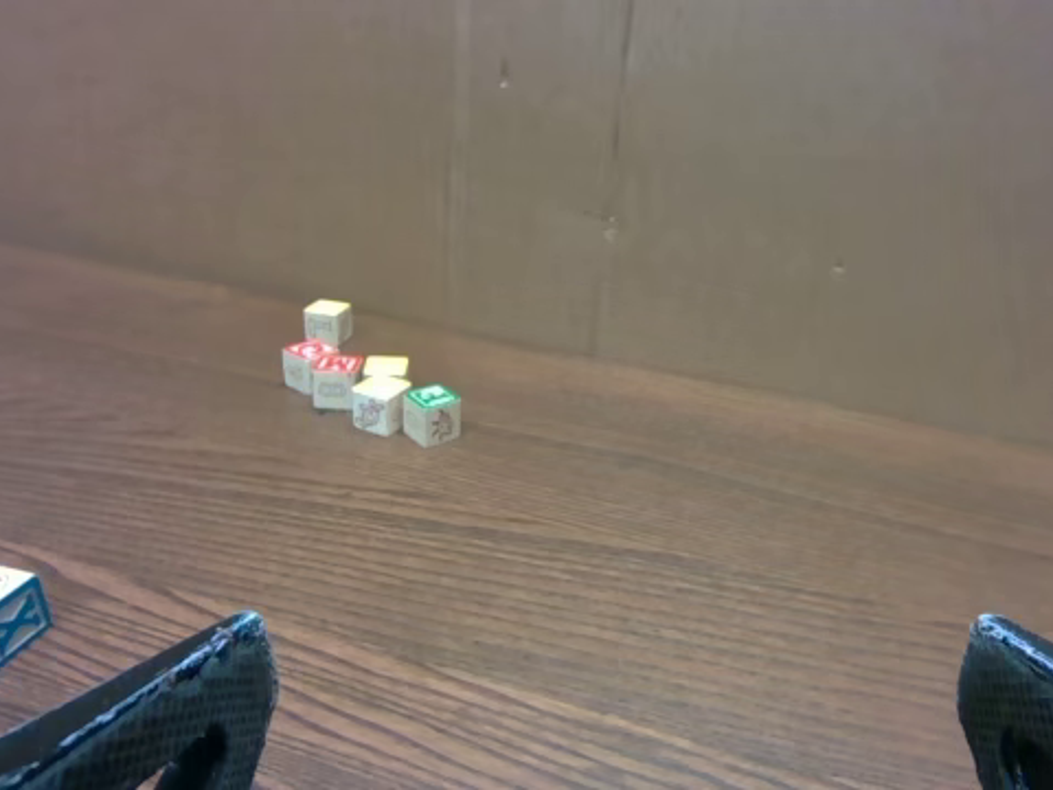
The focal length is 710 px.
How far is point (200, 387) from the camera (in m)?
0.528
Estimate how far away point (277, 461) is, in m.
0.452
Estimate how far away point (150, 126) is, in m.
0.689
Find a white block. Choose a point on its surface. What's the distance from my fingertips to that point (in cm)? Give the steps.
Where the fingertips would meet: at (610, 653), depth ≈ 9.5 cm
White block: at (431, 402), depth ≈ 47.7 cm
Forward = object depth − fingertip depth = 47.7 − 9.5 = 38.2 cm
Right of the fingertips ≈ -12.1 cm
Down from the fingertips ≈ -2.8 cm
Distance = √(forward² + right² + down²) = √(38.2² + (-12.1)² + (-2.8)²) = 40.2 cm
